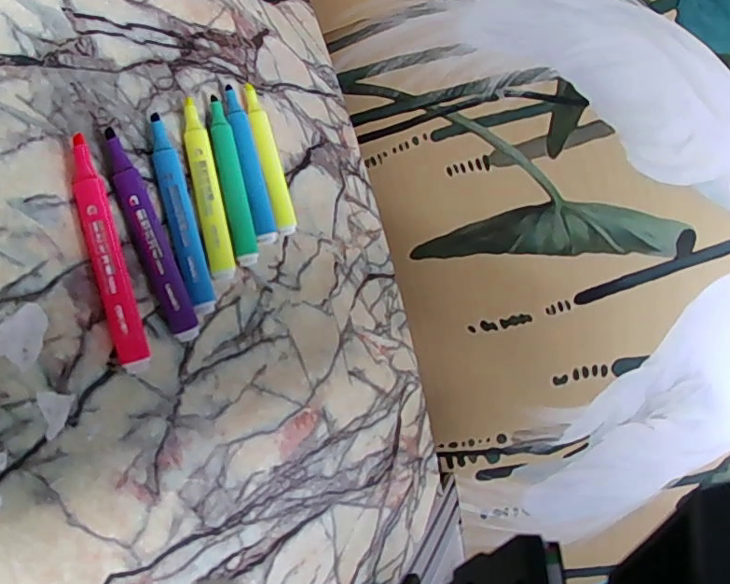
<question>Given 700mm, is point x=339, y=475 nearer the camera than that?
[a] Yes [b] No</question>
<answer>a</answer>
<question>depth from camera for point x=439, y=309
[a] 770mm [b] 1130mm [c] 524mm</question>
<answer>a</answer>
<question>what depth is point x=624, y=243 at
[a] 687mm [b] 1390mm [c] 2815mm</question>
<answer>a</answer>
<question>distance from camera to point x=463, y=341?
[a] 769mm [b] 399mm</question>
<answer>a</answer>
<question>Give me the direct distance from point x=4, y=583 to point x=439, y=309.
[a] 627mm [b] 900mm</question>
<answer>a</answer>
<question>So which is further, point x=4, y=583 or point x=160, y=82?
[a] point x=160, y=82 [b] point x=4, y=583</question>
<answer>a</answer>
